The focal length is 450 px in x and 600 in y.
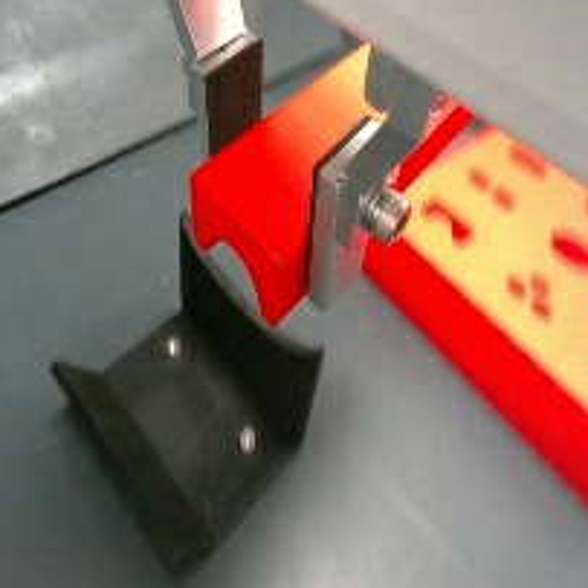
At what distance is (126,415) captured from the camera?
0.275 metres

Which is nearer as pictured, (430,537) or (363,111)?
(363,111)

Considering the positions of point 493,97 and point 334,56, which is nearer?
point 493,97

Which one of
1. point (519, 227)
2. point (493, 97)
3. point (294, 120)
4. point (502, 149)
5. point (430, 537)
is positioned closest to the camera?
point (493, 97)

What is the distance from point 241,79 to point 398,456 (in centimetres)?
22.6

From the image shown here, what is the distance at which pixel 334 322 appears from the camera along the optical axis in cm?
36.4

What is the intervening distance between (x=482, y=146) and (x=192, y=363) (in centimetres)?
32.5

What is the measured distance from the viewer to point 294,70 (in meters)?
0.594

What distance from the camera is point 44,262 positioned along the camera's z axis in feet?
1.148

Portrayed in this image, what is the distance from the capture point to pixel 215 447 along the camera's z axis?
0.915 feet

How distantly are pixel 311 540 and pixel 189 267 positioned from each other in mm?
153

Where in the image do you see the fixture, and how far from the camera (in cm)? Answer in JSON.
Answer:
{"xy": [189, 424], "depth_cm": 28.5}

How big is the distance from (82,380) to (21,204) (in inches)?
7.56

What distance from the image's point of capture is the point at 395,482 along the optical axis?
29.5 cm

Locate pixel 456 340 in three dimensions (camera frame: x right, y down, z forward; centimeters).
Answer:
(12.1, 2.6, 34.8)

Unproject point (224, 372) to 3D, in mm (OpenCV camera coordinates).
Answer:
(-49, 41, 311)

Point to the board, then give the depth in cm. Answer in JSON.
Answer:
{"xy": [490, 337], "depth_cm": 32.5}

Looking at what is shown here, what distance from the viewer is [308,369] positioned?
254 mm

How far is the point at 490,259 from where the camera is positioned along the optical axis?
35.7cm
